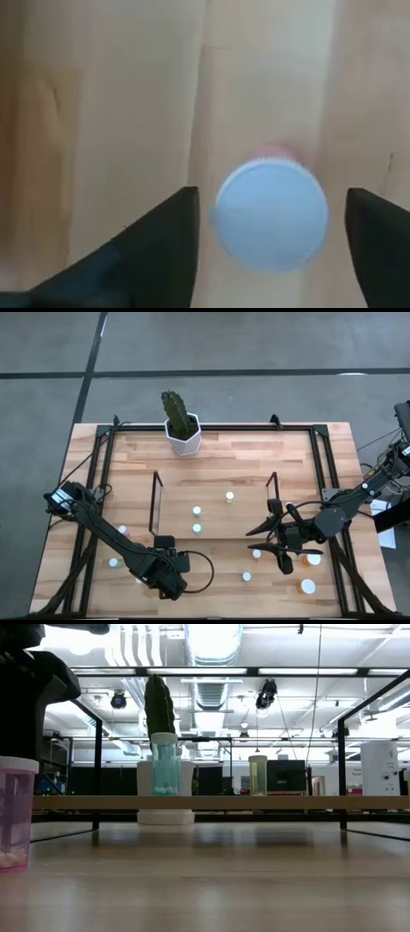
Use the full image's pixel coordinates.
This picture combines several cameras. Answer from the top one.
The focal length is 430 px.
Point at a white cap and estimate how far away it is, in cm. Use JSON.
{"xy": [270, 217], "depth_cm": 9.7}
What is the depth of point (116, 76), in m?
0.158
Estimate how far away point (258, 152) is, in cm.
15.6
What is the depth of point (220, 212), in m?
0.098
